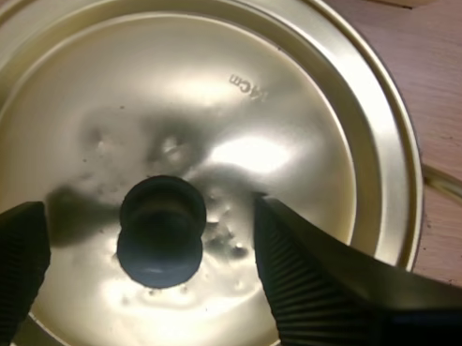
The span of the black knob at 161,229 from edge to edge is 2.3 cm.
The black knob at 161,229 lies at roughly 9.8 cm from the camera.
